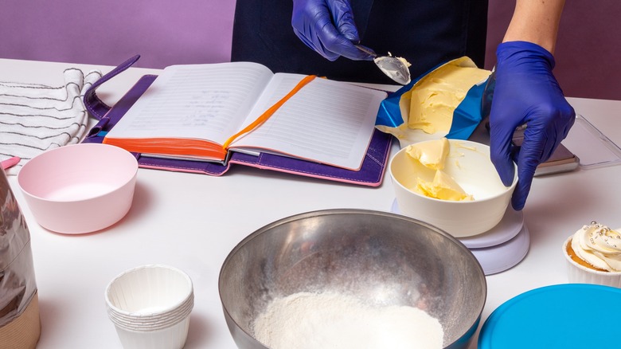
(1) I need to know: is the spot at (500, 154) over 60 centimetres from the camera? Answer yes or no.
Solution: yes
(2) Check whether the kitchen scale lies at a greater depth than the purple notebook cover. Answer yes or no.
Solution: no
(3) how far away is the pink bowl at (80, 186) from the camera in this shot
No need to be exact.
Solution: about 102 centimetres
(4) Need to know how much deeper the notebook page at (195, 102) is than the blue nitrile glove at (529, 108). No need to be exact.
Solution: about 22 centimetres
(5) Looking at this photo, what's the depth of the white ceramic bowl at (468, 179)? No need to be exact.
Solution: about 100 centimetres
